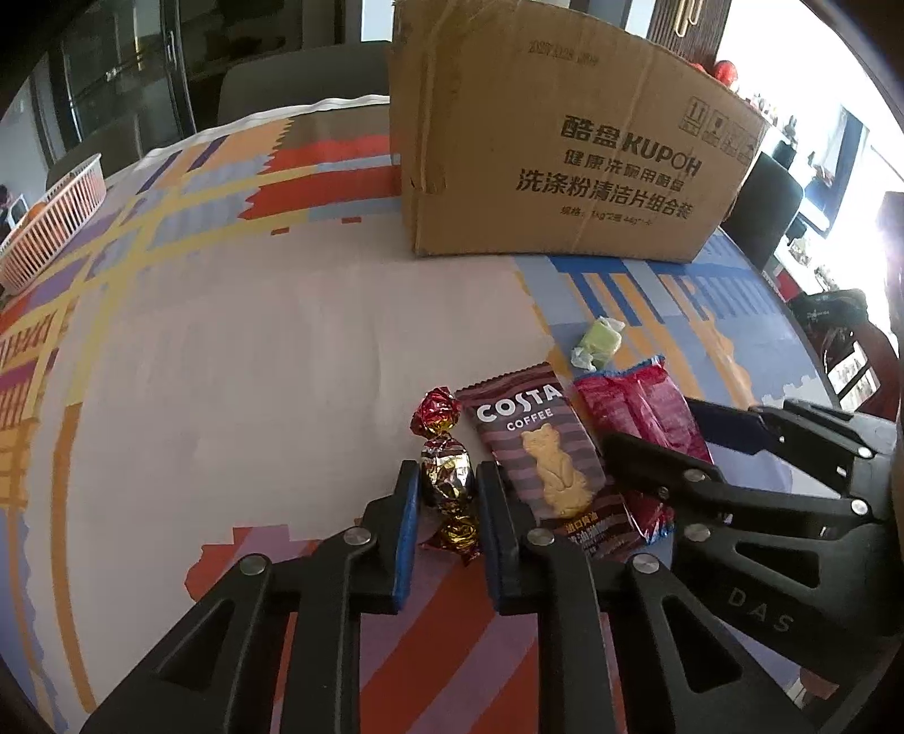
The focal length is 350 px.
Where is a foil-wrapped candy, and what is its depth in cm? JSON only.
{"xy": [447, 472], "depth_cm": 11.3}
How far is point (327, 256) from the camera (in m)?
0.19
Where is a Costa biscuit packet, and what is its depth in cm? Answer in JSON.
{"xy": [522, 414], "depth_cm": 13.9}
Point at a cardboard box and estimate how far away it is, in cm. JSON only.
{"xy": [544, 128], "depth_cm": 12.5}
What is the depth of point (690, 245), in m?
0.20
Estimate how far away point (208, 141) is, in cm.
33.6
